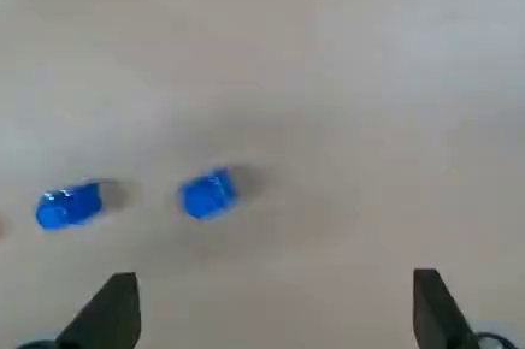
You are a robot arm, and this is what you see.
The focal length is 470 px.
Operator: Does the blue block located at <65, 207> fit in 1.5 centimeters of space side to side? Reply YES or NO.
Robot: NO
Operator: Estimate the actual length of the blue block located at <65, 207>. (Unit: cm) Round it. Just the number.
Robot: 6
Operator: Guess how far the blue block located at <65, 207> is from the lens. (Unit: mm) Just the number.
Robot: 390
